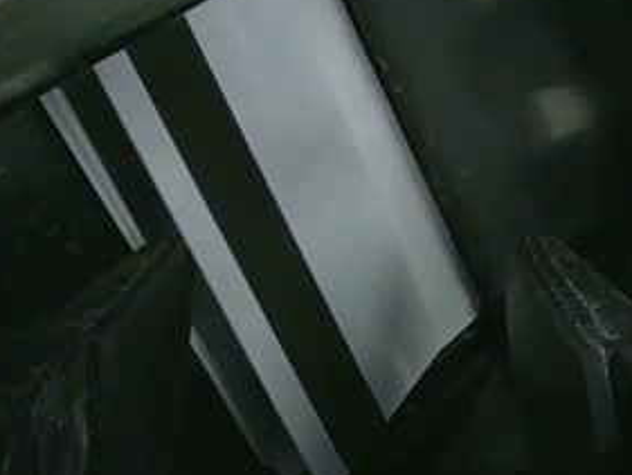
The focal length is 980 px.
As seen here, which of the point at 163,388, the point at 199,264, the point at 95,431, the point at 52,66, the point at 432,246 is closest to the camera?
the point at 52,66

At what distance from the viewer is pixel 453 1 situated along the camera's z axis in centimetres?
15.0

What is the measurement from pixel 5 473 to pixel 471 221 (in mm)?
121

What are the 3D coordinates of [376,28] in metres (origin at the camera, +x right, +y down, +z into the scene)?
(0.011, -0.038, 0.173)

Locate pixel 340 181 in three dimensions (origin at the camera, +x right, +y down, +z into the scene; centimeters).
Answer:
(0.5, -1.1, 18.2)

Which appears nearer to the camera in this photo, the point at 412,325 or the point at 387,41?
the point at 387,41

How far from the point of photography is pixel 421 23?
0.161 meters

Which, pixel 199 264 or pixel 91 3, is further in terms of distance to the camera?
pixel 199 264

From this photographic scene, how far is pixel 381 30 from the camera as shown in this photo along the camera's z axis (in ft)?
0.563

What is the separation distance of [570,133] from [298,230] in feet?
0.182

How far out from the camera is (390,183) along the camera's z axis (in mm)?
187

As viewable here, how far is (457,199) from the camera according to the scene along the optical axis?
0.610ft

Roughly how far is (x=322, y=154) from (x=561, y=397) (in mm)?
81

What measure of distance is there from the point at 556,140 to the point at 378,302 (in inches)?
2.15

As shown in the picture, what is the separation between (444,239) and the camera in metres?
0.195

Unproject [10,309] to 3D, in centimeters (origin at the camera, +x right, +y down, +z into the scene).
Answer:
(-4.7, 1.1, 15.8)

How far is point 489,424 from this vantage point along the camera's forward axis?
18.1cm

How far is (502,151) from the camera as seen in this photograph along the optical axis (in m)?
0.164

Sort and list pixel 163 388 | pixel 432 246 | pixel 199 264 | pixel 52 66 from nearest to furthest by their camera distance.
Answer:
pixel 52 66, pixel 163 388, pixel 199 264, pixel 432 246

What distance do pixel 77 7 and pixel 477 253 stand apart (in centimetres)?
12.5

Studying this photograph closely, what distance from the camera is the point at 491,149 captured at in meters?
0.167

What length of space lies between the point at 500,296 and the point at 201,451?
0.065 metres
